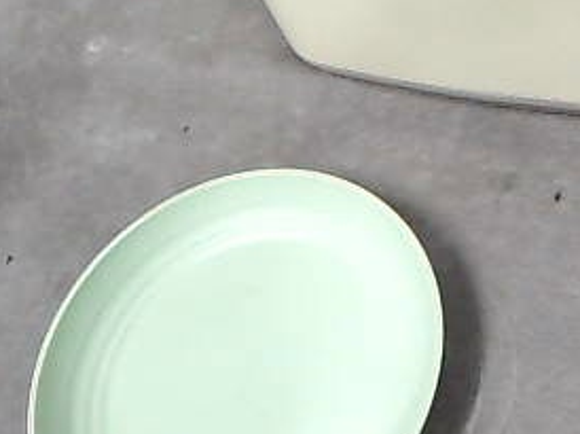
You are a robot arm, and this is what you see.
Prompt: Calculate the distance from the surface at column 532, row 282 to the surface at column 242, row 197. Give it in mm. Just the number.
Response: 148

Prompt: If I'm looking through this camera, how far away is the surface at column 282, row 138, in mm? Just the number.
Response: 508

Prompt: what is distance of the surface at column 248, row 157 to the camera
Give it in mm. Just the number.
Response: 510

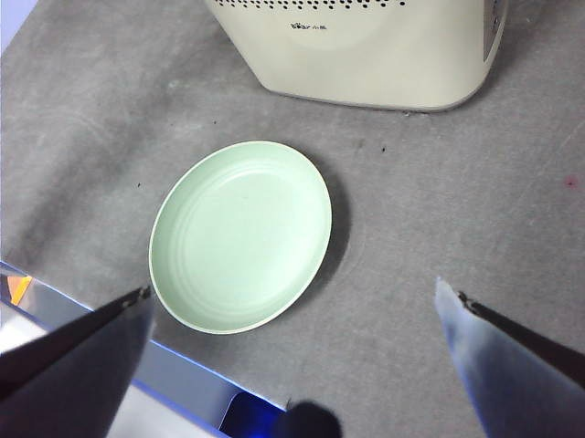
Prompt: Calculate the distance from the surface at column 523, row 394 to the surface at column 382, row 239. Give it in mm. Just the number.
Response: 277

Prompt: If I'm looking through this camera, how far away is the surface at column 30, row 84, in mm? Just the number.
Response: 684

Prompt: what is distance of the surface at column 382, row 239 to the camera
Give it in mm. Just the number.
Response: 368

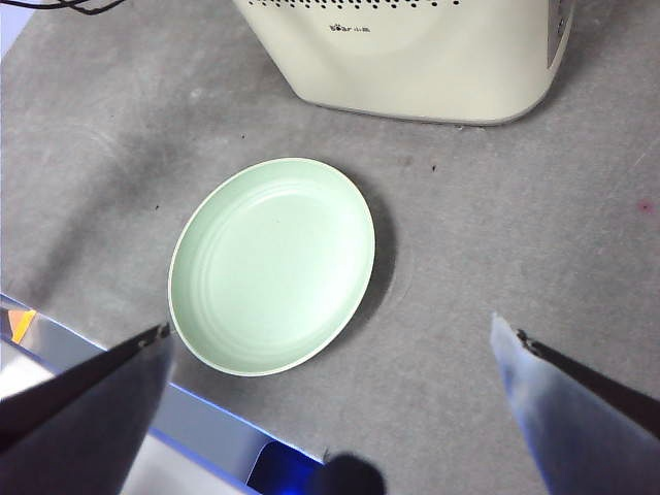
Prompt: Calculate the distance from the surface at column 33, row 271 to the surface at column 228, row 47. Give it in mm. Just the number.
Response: 347

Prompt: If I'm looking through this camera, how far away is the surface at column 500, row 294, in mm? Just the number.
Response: 343

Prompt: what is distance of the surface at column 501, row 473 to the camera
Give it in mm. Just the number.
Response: 302

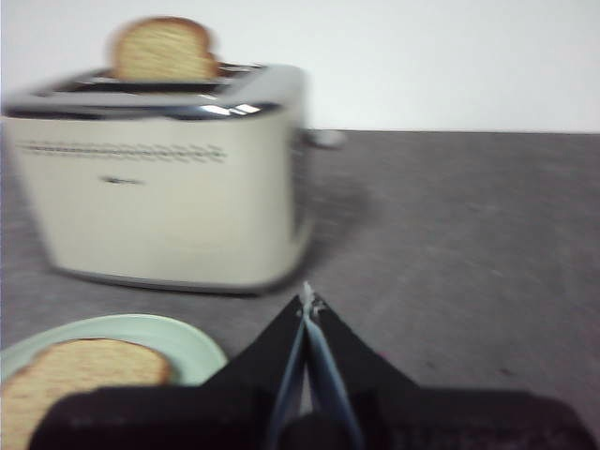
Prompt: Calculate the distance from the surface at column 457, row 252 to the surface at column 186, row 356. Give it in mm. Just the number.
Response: 279

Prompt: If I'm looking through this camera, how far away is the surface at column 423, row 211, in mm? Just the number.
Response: 511

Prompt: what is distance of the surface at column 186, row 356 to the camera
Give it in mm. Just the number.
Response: 323

